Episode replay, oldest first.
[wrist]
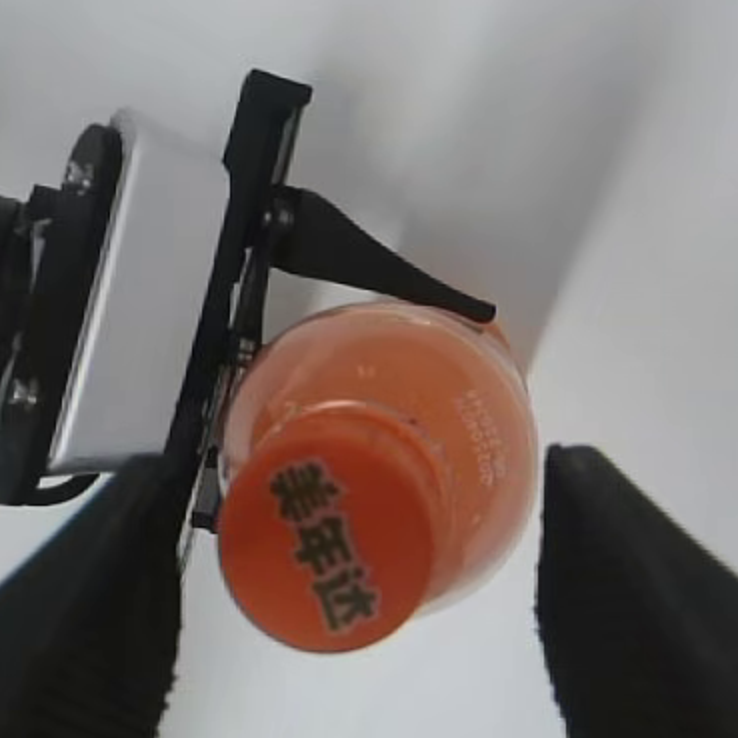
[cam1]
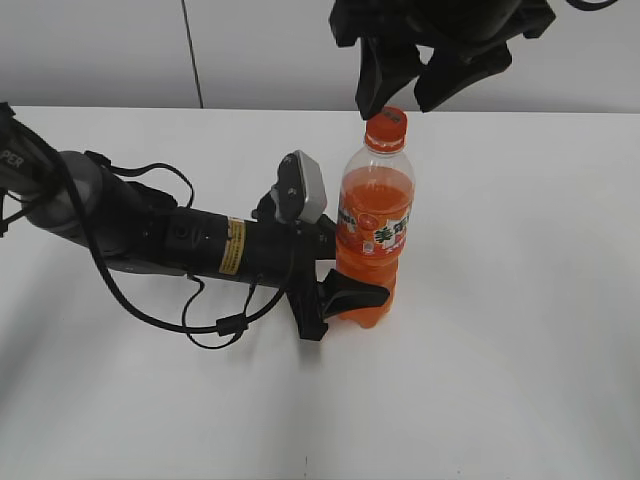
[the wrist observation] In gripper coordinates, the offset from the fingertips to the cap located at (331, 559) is 0.4 cm to the left, 0.6 cm down and 0.1 cm forward.
